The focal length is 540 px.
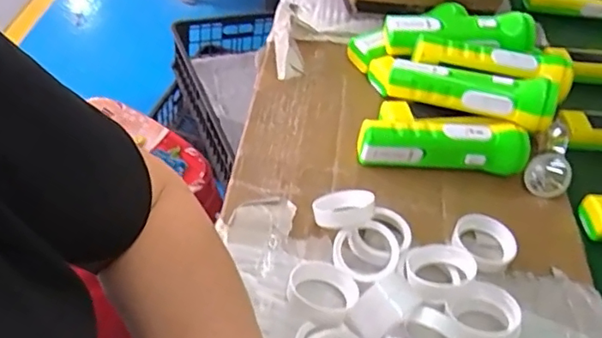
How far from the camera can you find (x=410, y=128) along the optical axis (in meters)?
0.515

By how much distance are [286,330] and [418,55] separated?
12.49 inches

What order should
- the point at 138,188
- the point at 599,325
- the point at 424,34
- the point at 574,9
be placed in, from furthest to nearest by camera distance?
the point at 574,9, the point at 424,34, the point at 599,325, the point at 138,188

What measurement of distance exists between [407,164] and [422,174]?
2.2cm

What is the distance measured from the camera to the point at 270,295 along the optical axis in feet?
1.358

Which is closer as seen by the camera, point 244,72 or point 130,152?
point 130,152

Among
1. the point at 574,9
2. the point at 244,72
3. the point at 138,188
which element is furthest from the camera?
the point at 244,72

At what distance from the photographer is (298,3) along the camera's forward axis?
68.6cm

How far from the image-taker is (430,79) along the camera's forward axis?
0.527 meters

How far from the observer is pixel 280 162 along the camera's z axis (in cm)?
52.2

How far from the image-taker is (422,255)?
0.443 meters

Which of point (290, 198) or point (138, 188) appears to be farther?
point (290, 198)

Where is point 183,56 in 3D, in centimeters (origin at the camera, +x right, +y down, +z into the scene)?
(-28.7, -27.4, 132.4)

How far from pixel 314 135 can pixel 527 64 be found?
0.223 meters

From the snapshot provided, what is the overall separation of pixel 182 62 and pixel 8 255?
1.172 meters

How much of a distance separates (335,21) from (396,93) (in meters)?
0.169

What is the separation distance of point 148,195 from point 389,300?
179 mm

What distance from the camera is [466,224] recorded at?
489mm

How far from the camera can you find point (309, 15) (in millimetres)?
670

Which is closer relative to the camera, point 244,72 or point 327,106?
point 327,106

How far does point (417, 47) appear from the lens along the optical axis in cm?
56.3

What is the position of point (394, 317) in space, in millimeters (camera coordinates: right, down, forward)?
(65, 104, 380)

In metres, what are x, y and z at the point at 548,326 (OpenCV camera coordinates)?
(0.197, 0.125, 0.433)
